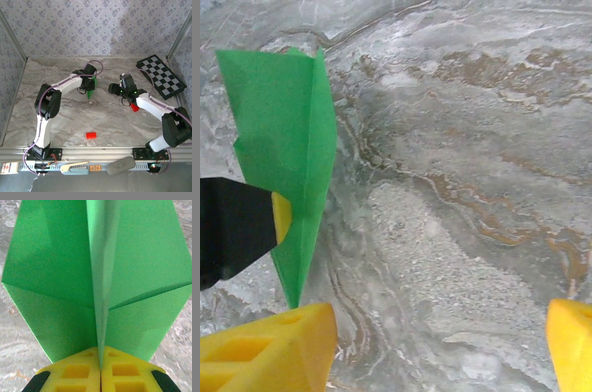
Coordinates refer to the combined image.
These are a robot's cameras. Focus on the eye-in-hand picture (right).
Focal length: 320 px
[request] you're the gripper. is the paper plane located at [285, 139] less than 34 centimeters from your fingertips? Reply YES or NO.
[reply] YES
